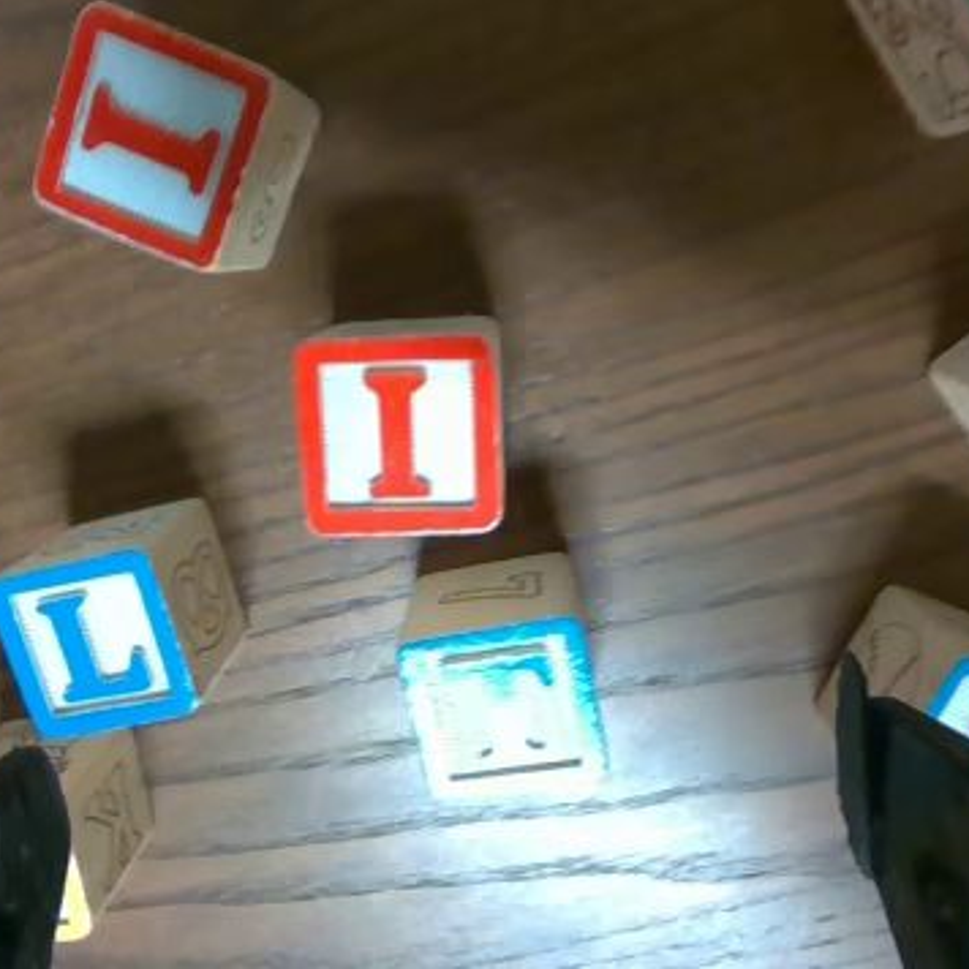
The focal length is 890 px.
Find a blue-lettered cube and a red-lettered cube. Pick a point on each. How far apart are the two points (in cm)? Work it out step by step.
Blue-lettered cube: pixel (115, 602), depth ≈ 14.3 cm
Red-lettered cube: pixel (393, 379), depth ≈ 13.0 cm
Difference across the image ≈ 5.7 cm
Depth difference = 14.3 − 13.0 = 1.3 cm
Total distance = √(difference across the image² + depth difference²) = √(5.7² + 1.3²) = 5.8 cm
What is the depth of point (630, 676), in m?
0.171
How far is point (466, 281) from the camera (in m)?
0.156
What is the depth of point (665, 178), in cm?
14.9
